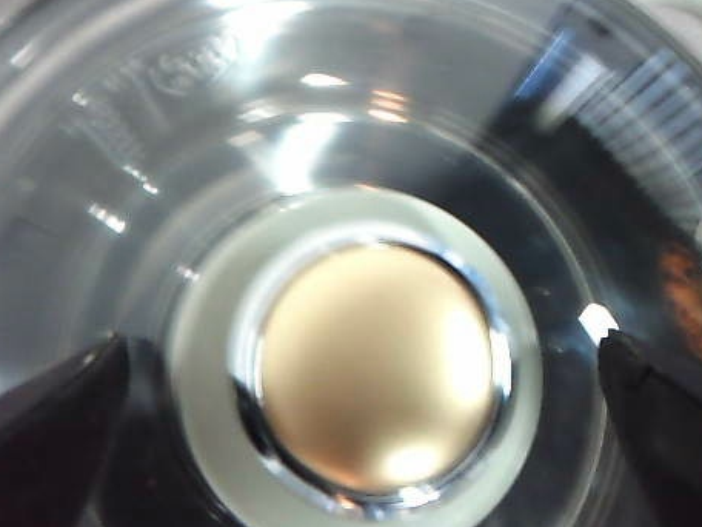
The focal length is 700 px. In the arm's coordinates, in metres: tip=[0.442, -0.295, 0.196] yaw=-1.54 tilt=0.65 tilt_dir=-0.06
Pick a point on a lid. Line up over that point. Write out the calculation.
Lid: pixel (171, 151)
Spot straight below the gripper: (365, 354)
Gap right in the image ≈ -0.050 m
Gap up in the image ≈ 0.059 m
Image right, in the arm's axes = (cos(yaw), sin(yaw)) = (cos(-1.54), sin(-1.54)) = (0.031, -1.000)
Image up, in the arm's axes = (-sin(yaw), cos(yaw)) = (1.000, 0.031)
Move = gap right * image right + gap up * image up = -0.050 * (0.031, -1.000) + 0.059 * (1.000, 0.031) = (0.057, 0.052) m
Goal = tip + move = (0.442, -0.295) + (0.057, 0.052) = (0.499, -0.243) m
Distance to move = sqrt(0.057^2 + 0.052^2) = 0.077 m
Already lined up (within 0.02 m)? 0.077 >= 0.02, so no
